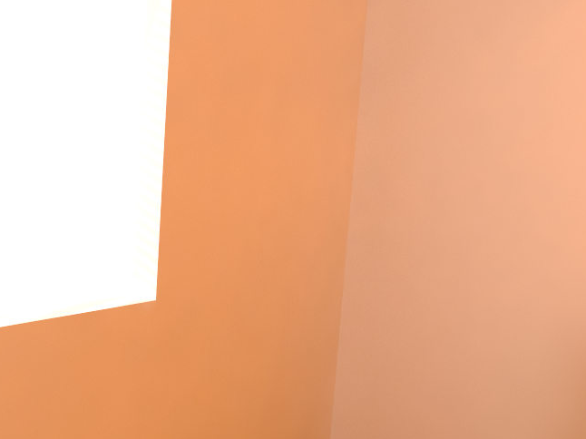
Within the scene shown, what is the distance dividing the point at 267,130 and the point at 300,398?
1.11 metres

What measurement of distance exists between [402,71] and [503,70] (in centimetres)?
41

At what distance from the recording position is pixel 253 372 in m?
2.92

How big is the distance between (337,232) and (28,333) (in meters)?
1.54

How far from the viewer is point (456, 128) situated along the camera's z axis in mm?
3091

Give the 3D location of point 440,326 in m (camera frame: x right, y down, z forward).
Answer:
(0.58, 0.42, 3.16)

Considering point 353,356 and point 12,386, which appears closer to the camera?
point 12,386

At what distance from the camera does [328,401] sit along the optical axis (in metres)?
3.41

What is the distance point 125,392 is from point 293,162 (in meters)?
1.07

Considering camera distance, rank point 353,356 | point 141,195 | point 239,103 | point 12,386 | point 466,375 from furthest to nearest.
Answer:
point 353,356, point 466,375, point 239,103, point 141,195, point 12,386

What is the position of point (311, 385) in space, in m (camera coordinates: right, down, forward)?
(0.08, 0.68, 3.28)

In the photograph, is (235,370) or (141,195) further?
(235,370)

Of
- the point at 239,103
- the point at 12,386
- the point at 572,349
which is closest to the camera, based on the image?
the point at 12,386

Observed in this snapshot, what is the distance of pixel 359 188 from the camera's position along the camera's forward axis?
131 inches

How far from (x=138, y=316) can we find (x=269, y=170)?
76cm

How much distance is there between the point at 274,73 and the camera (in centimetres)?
281

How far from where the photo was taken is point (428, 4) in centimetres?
314

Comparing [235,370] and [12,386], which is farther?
[235,370]

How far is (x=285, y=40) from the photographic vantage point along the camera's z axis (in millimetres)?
2848

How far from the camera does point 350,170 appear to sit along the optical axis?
10.9 ft

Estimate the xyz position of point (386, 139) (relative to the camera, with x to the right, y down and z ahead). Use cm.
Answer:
(38, -32, 326)

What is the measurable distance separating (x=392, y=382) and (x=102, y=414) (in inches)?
54.0

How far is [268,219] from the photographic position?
2.89 metres
